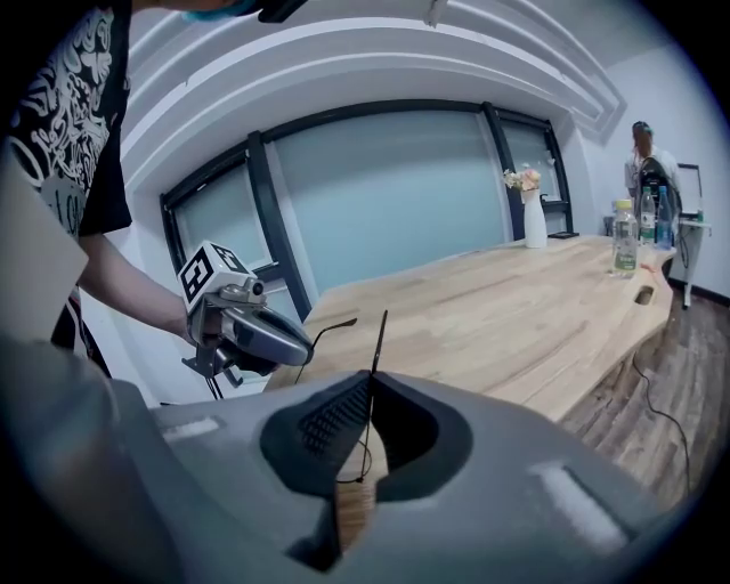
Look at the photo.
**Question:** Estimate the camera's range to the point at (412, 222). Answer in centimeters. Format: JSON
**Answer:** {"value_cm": 108.3}

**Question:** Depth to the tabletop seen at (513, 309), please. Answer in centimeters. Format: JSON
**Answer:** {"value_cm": 25.2}

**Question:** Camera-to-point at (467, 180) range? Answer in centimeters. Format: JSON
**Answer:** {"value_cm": 102.4}

